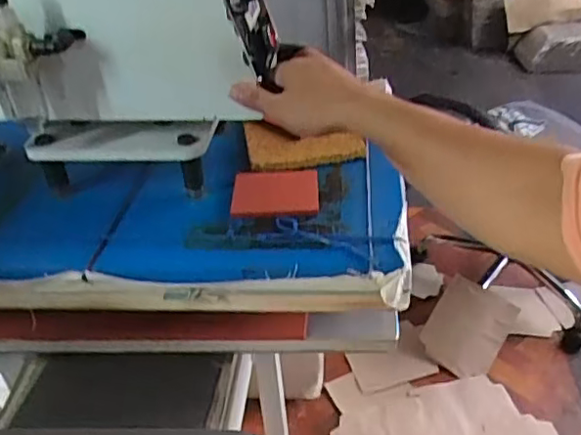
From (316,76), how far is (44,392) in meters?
0.492

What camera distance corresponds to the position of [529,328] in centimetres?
183.8

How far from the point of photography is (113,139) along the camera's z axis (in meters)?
0.618

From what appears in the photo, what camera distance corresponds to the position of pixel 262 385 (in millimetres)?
1355

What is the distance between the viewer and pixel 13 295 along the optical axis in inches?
23.17

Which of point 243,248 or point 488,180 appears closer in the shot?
point 488,180

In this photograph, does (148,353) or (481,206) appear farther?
(148,353)

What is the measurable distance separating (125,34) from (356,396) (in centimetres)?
135.2

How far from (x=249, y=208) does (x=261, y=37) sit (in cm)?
19.2

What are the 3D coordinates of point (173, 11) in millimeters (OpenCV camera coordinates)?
(-98, -175, 508)

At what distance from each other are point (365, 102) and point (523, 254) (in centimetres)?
18.3

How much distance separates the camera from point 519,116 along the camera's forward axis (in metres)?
1.900

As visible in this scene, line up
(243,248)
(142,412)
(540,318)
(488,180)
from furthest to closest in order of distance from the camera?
(540,318) → (142,412) → (243,248) → (488,180)

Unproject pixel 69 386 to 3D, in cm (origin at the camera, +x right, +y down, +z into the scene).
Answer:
(-25.8, 20.0, 71.2)

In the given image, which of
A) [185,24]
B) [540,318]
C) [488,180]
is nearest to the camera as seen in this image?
[488,180]

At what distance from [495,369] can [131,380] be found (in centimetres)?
134.1

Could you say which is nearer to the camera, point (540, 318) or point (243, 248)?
point (243, 248)

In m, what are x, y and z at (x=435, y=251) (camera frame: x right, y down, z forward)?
(0.541, 0.127, 2.149)

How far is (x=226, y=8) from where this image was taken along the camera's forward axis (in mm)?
523

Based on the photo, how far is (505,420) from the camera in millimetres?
1583

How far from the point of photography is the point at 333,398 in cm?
164.5

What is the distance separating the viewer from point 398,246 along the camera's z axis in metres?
0.554

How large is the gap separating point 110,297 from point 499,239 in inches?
14.40
